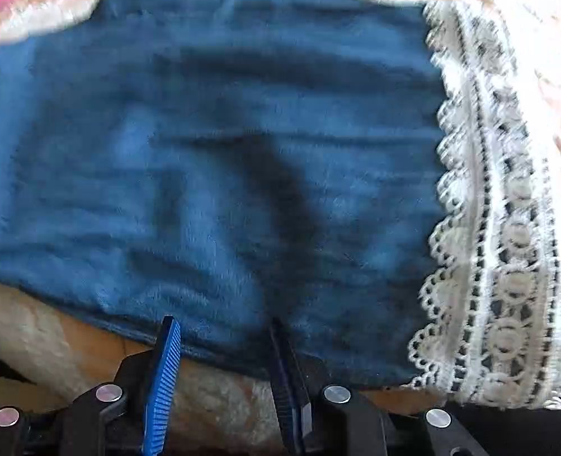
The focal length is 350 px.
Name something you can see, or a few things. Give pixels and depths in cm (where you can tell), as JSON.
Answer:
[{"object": "denim pants", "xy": [180, 167], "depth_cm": 14.0}, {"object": "white lace hem", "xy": [499, 234]}]

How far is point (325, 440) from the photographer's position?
65 mm

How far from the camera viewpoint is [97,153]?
0.149 metres

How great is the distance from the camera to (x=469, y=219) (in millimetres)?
118

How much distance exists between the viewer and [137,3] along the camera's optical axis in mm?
199

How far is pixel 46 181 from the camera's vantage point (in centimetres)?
14.7

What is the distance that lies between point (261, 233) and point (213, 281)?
0.025 m

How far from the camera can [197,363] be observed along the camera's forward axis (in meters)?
0.133

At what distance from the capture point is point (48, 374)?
148mm

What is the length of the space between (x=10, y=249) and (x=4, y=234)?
1.1 centimetres

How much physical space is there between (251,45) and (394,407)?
18.7 cm

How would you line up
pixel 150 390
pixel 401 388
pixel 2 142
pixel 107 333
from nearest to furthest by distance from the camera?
pixel 150 390
pixel 401 388
pixel 107 333
pixel 2 142

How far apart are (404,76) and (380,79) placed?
0.013 meters

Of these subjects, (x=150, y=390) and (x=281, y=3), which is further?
(x=281, y=3)

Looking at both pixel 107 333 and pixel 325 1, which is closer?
pixel 107 333

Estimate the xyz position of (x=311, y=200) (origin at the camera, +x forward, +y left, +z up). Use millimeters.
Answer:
(129, -12, 10)

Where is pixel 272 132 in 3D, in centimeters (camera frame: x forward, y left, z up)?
(14.3, 0.3, 4.1)

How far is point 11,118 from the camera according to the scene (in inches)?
6.83
